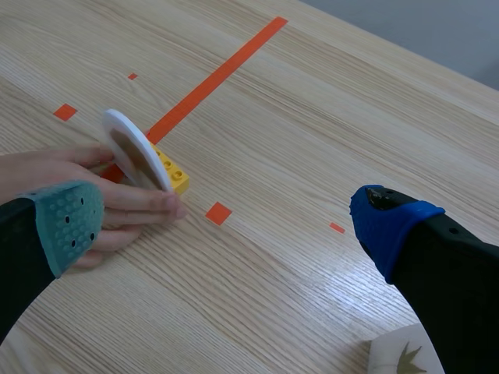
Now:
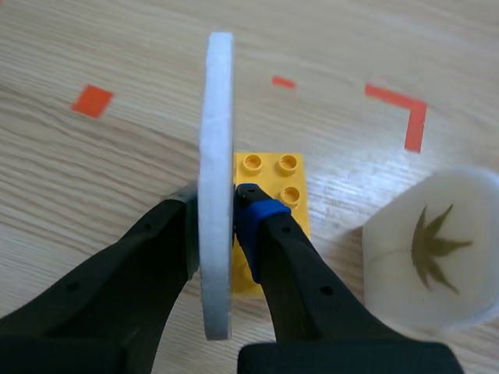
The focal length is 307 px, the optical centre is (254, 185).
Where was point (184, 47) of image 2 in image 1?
[280, 191]
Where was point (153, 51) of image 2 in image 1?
[261, 190]
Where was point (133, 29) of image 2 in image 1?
[251, 173]
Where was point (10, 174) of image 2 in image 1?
[166, 251]
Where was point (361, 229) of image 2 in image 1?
[370, 342]
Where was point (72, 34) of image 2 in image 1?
[215, 168]
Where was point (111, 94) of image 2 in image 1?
[231, 213]
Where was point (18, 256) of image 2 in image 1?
[162, 303]
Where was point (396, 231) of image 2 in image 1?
[391, 351]
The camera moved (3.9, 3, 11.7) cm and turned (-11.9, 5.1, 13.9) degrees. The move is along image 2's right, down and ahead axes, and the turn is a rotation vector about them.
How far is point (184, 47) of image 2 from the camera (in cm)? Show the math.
Match in image 1: (280, 191)
Lens distortion: small
Without the rotation = (280, 191) rotated by (11.9, -5.1, -13.9) degrees = (246, 124)
Parallax in y = 124 − 47 = 77 px
Pixels from centre = 124 − 185 = -61 px
Depth = (focal length × move down − pixels from centre × move ahead) ÷ parallax = (307 × 3 − (-61) × 11.7) ÷ 77 = (921 − (-713.7)) ÷ 77 = 1634.7 ÷ 77 = 21.2 cm
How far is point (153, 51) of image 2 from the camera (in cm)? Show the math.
Match in image 1: (261, 190)
Lens distortion: small
Without the rotation = (261, 190) rotated by (11.9, -5.1, -13.9) degrees = (227, 128)
Parallax in y = 128 − 51 = 77 px
Pixels from centre = 128 − 185 = -57 px
Depth = (focal length × move down − pixels from centre × move ahead) ÷ parallax = (307 × 3 − (-57) × 11.7) ÷ 77 = (921 − (-666.9)) ÷ 77 = 1587.9 ÷ 77 = 20.6 cm
